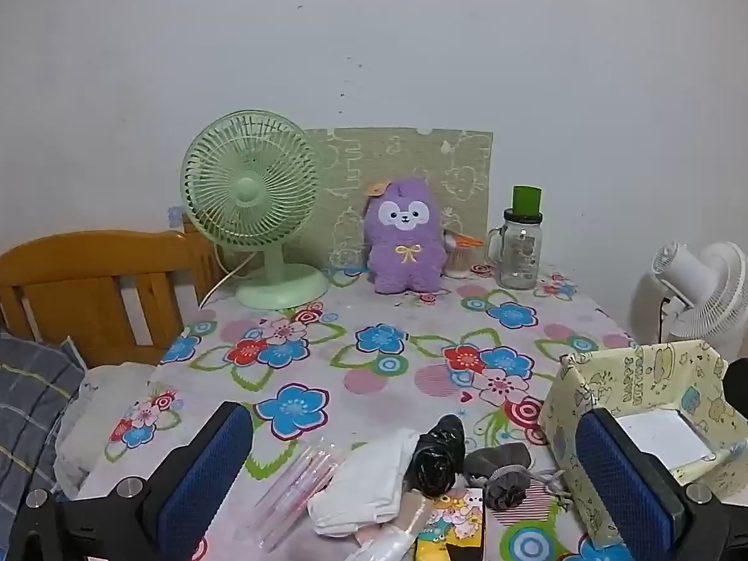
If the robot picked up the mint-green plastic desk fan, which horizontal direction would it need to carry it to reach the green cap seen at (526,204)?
Right

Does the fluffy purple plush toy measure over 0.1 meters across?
Yes

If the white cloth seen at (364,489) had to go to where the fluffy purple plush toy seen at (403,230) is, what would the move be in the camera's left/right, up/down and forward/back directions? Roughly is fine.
Right 0.02 meters, up 0.24 meters, forward 0.44 meters

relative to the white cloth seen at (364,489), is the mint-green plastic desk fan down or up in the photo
Up

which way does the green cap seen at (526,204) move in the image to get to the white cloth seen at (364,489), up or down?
Down

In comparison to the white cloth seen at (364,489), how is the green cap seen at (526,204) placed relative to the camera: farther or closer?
Farther

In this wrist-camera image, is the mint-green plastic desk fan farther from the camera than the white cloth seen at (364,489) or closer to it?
Farther

